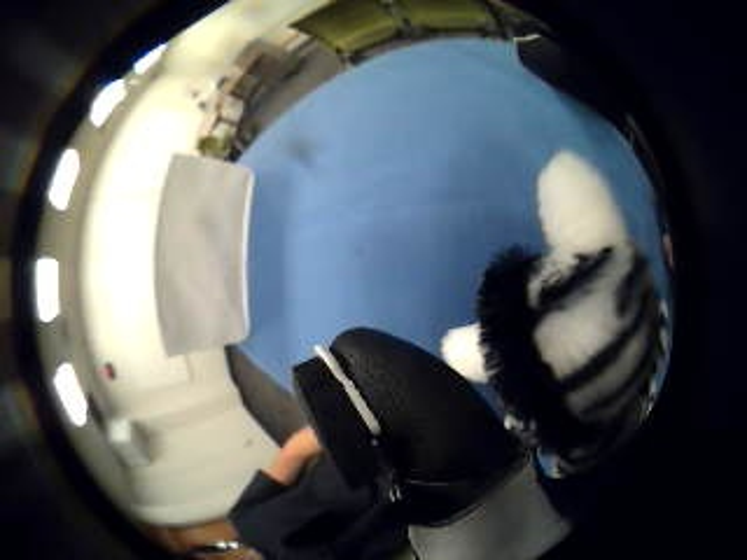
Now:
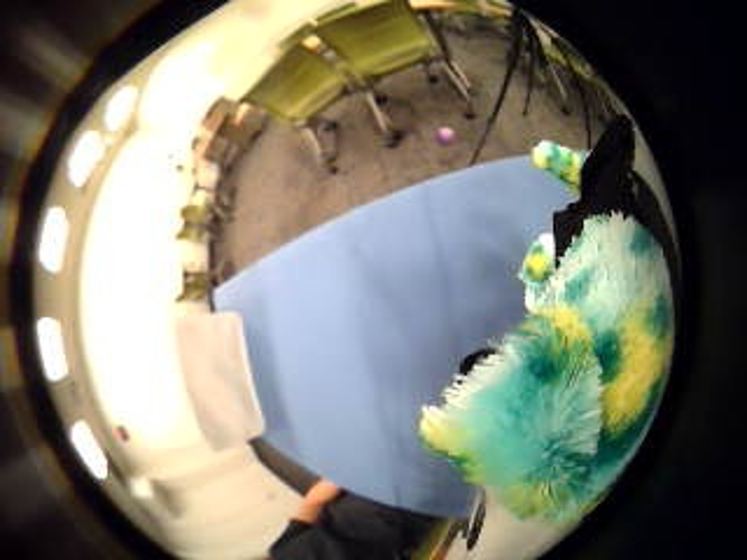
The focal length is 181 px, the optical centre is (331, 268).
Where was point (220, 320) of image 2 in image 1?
[229, 169]
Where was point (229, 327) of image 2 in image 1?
[238, 179]
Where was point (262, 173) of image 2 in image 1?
[291, 109]
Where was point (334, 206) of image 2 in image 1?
hidden
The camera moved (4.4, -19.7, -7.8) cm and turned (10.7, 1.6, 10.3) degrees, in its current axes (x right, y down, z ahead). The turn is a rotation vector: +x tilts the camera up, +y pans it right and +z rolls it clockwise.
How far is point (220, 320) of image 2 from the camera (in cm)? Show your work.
Match in image 1: (229, 169)
Lens distortion: too large to triangulate
Depth ≈ 34.1 cm
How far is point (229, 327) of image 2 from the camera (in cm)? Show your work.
Match in image 1: (238, 179)
Lens distortion: too large to triangulate
Depth ≈ 35.2 cm
